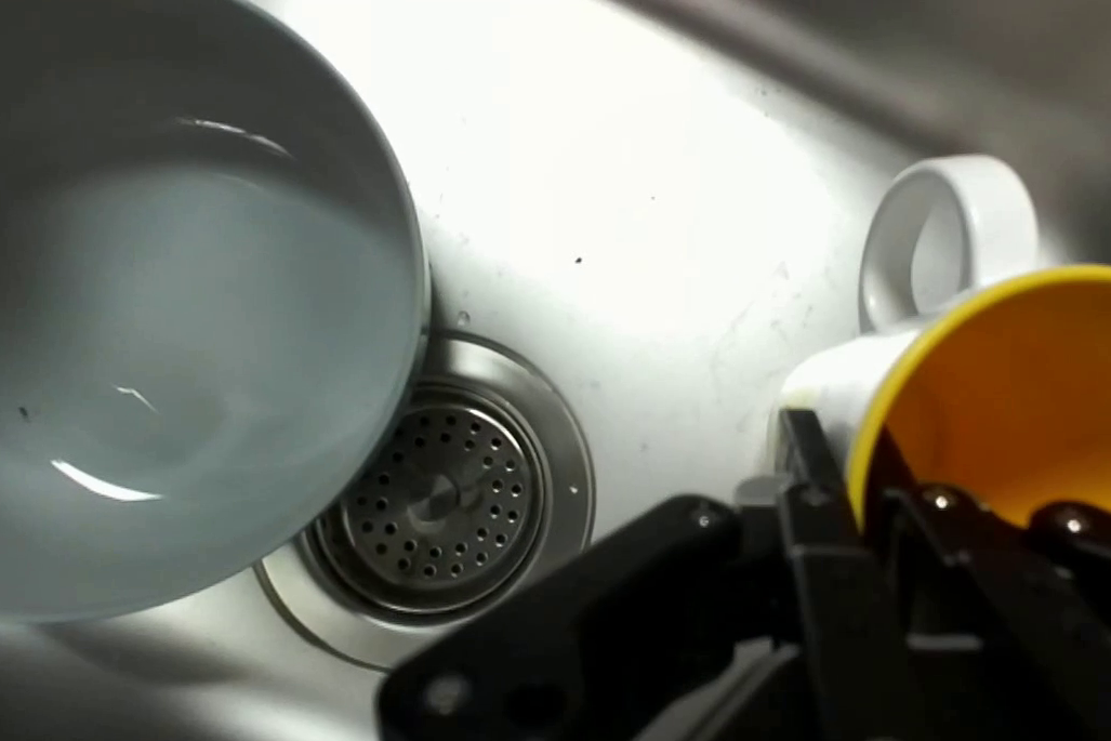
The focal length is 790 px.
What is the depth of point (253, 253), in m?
0.272
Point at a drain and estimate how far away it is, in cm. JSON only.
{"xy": [427, 533], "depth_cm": 27.1}
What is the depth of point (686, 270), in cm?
28.6
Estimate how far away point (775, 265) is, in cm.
28.9
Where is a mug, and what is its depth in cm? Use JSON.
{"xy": [1071, 385], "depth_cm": 17.9}
